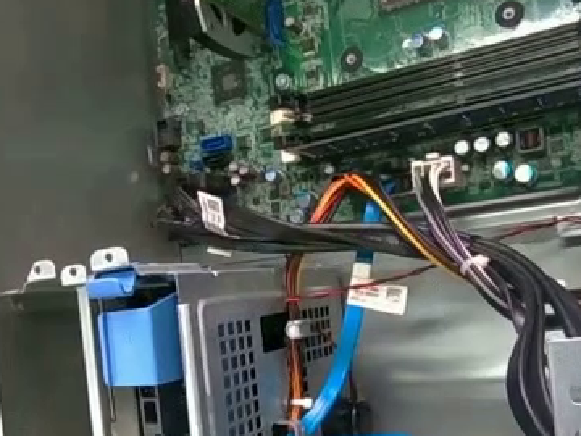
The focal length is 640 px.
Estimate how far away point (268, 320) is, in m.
0.273
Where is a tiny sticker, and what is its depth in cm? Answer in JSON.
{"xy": [215, 220], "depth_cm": 28.7}
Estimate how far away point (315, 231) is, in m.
0.268
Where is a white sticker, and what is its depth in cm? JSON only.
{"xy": [386, 299], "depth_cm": 27.6}
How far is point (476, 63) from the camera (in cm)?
28.5
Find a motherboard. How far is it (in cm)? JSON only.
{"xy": [336, 37], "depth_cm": 32.5}
